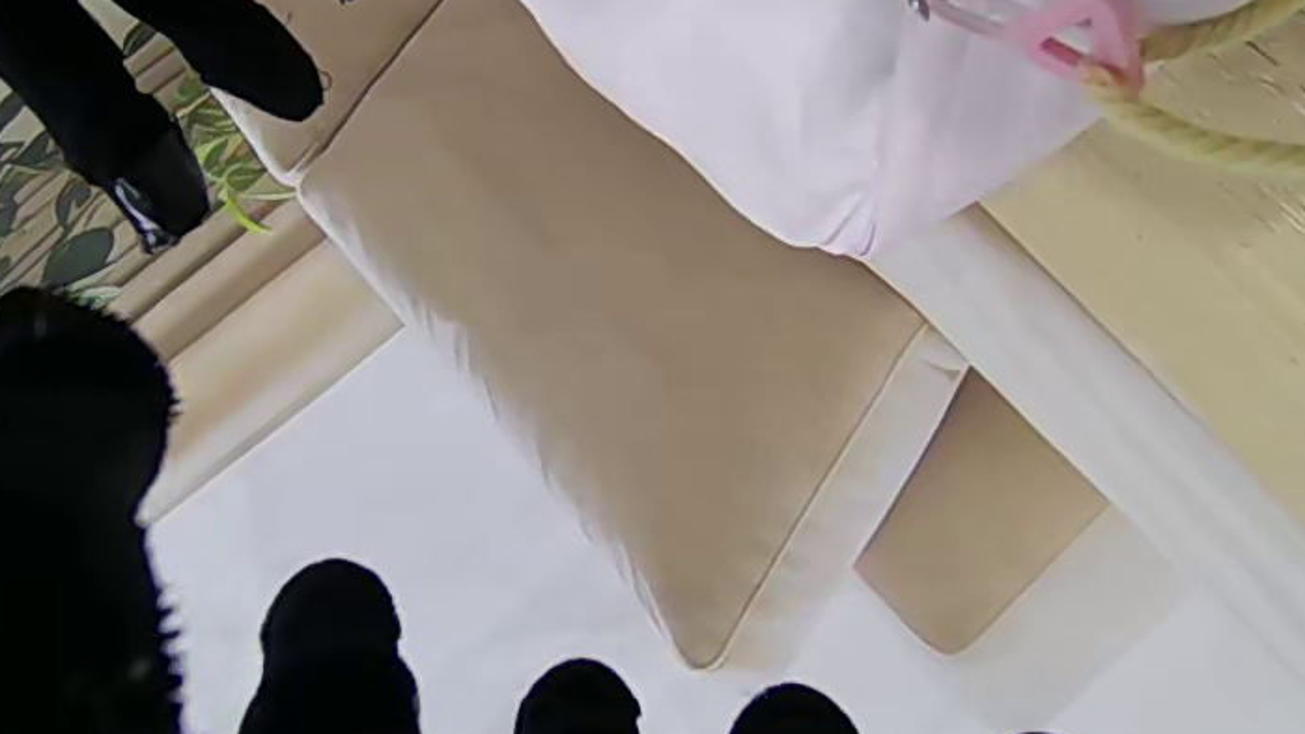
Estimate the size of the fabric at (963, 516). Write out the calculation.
Actual size: about 11.3 cm
Edges: (883, 599), (1041, 438)
Size in pixels = sqrt((1041 - 883)^2 + (599 - 438)^2) = 226 px
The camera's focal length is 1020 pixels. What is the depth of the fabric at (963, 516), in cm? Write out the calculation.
Depth = focal length * actual size / size in pixels = 1020 * 11.3 / 226 = 51.0 cm
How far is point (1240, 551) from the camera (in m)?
0.48
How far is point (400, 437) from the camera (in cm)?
59.0
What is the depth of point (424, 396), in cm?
59.4
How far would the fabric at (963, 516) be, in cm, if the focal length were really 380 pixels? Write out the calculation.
Depth = focal length * actual size / size in pixels = 380 * 11.3 / 226 = 19.0 cm
